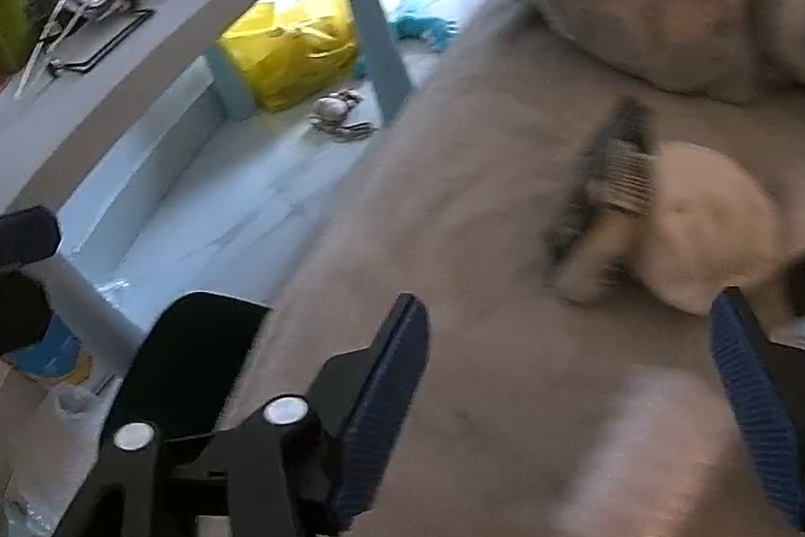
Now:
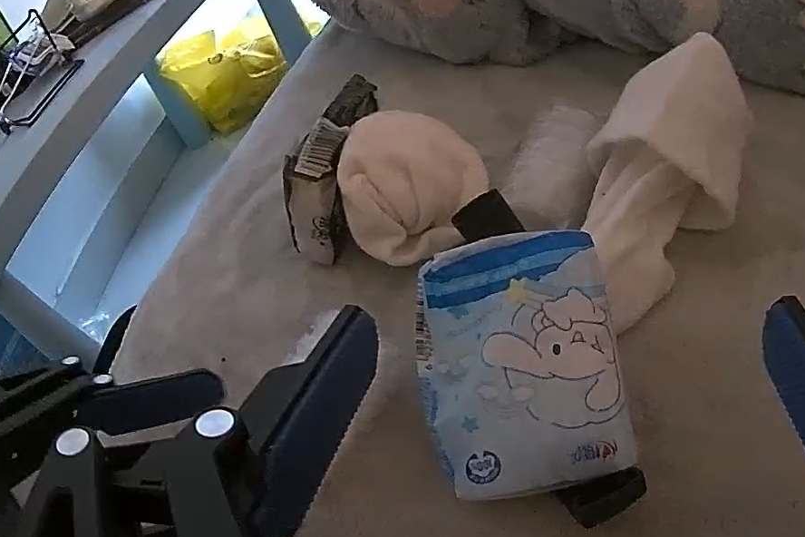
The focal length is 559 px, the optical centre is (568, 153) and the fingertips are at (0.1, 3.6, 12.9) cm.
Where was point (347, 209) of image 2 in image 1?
[654, 249]
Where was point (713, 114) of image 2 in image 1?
out of view
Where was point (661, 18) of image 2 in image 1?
out of view
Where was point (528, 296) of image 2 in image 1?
out of view
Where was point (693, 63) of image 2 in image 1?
out of view
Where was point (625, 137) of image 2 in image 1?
out of view
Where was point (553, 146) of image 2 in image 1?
out of view
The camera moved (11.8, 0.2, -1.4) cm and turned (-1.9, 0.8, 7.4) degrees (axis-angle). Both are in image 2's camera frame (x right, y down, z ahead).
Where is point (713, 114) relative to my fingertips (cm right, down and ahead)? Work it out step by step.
Same point in image 1: out of view, so can't triangulate
Depth by eye ≈ 20.4 cm
Right of the camera ≈ 5.5 cm
Down from the camera ≈ -1.5 cm
From the fingertips = (right, down, depth) - fingertips = (5.5, -1.5, 20.4) - (0.1, 3.6, 12.9) = (5.4, -5.1, 7.5) cm
Between the fingers? no
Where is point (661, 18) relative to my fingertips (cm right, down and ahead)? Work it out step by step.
Same point in image 1: out of view, so can't triangulate
Depth by eye ≈ 25.9 cm
Right of the camera ≈ 4.4 cm
Down from the camera ≈ -6.4 cm
From the fingertips = (right, down, depth) - fingertips = (4.4, -6.4, 25.9) - (0.1, 3.6, 12.9) = (4.3, -10.0, 13.0) cm
Between the fingers? no
